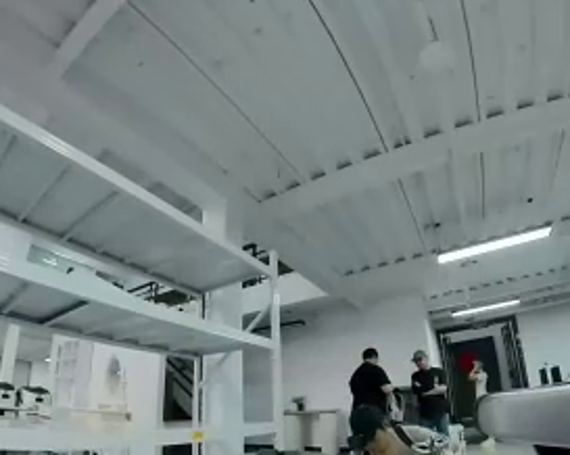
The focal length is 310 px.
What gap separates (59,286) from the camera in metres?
0.700

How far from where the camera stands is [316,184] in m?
2.578

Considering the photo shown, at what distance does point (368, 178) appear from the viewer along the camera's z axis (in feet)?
7.857

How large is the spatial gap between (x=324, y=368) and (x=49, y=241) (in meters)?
4.238

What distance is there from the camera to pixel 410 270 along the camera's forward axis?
4.118 m

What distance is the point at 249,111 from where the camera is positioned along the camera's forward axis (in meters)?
2.031

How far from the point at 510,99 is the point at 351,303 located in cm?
322.7

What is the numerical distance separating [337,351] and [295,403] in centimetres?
105.5

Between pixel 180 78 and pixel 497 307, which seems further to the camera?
pixel 497 307

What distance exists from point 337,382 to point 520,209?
3.379 meters

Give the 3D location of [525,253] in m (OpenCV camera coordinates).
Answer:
(3.364, 0.214, 3.855)

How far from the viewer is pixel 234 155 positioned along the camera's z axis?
2.332 m

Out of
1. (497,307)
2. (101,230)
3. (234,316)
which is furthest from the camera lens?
(497,307)

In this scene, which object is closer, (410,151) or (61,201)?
(61,201)

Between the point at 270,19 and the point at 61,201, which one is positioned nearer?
the point at 61,201

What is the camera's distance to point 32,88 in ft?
4.518

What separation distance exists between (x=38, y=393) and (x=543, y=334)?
8698 mm

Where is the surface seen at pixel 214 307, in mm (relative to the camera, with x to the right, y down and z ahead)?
(-453, 501, 1916)

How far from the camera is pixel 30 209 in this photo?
3.551 ft

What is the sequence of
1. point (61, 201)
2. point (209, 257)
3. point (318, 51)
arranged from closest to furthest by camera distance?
point (61, 201) < point (209, 257) < point (318, 51)

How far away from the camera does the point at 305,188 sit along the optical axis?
262.2 centimetres

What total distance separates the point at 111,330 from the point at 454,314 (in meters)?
5.088

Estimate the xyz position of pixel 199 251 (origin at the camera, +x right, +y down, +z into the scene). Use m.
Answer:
(-0.405, 0.106, 1.464)
